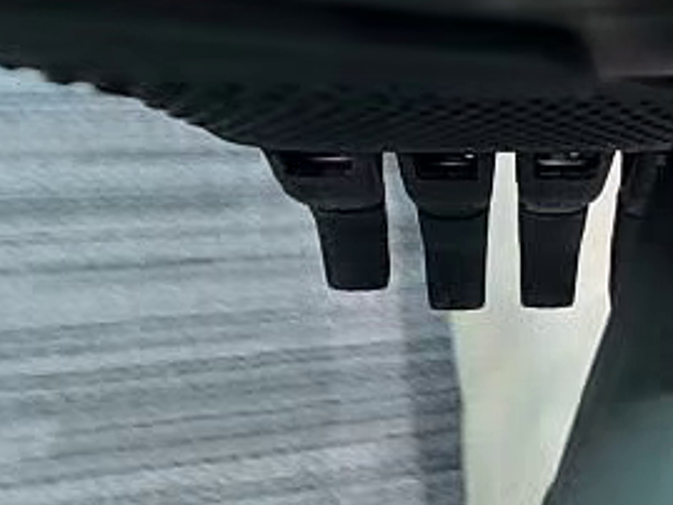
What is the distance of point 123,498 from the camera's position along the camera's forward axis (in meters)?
0.678

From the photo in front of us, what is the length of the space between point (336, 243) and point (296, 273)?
0.560 m

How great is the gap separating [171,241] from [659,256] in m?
0.672

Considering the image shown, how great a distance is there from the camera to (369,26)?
0.062 metres

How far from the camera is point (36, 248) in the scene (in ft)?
2.415

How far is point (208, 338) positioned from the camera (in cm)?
70.4

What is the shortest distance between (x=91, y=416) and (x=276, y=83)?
0.664 meters

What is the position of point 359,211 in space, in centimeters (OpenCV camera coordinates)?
(0.5, -0.8, 14.7)

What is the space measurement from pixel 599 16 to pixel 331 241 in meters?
0.102

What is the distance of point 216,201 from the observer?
0.732 meters

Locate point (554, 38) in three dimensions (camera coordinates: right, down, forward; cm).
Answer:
(1.8, -1.8, 6.0)

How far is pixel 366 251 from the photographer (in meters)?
0.154

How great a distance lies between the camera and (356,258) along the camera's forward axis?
155 mm

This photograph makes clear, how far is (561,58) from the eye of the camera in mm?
64

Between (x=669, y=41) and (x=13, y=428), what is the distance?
0.713 meters

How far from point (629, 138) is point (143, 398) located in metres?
0.650

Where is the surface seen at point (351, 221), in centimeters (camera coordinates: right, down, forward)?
(0.3, -0.6, 14.8)

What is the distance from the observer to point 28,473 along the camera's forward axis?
68.9 centimetres
